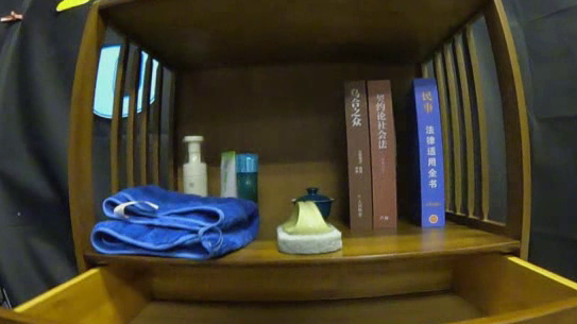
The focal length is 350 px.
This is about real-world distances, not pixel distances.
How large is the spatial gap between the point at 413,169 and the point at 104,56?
43.45 inches

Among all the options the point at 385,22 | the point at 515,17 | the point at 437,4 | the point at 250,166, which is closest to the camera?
the point at 437,4

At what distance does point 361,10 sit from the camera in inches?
17.94

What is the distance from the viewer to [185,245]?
358mm

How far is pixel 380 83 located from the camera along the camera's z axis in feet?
1.771

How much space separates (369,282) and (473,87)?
0.373 m

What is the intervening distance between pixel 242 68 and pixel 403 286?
575 mm

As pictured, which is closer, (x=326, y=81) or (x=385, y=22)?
(x=385, y=22)

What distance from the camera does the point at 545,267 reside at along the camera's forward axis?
28.67 inches

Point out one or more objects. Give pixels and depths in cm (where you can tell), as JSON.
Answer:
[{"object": "pale sponge-like block", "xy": [309, 241], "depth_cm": 36.3}, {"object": "countertop", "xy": [376, 245]}, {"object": "white pump bottle", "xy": [193, 167], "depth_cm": 59.1}, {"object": "folded blue towel", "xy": [174, 222], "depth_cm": 37.2}, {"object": "wooden cabinet", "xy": [297, 126], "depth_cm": 70.5}]

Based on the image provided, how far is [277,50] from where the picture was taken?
0.631 m

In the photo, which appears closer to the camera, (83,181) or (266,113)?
(83,181)

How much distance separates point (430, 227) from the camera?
0.489m

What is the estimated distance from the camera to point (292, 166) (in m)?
0.699

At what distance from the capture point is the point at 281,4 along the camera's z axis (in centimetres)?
44.3

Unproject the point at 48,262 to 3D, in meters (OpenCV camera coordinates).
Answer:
(-0.914, 0.387, 1.021)

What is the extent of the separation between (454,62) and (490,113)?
1.071 ft

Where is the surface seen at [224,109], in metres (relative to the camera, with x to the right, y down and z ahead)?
(-0.134, -0.127, 0.716)
